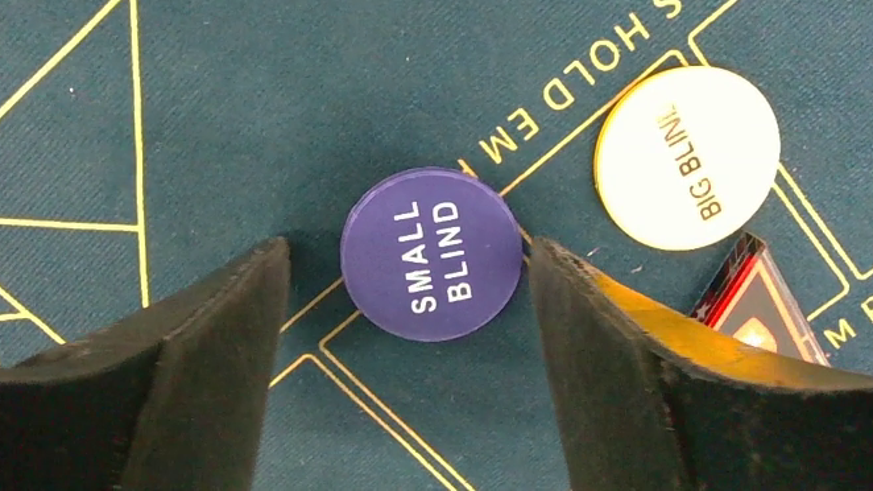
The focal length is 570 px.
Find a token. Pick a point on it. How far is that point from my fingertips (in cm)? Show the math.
Where the fingertips would meet: at (405, 283), depth ≈ 14.8 cm
Token: at (431, 240), depth ≈ 14.8 cm
Forward = object depth - fingertip depth = 14.8 - 14.8 = 0.0 cm
Right of the fingertips ≈ 0.7 cm
Down from the fingertips ≈ -1.1 cm
Straight-line distance = sqrt(forward^2 + right^2 + down^2) = sqrt(0.0^2 + 0.7^2 + (-1.1)^2) = 1.3 cm
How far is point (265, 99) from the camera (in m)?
0.143
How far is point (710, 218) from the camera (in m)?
0.150
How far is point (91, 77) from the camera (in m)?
0.140
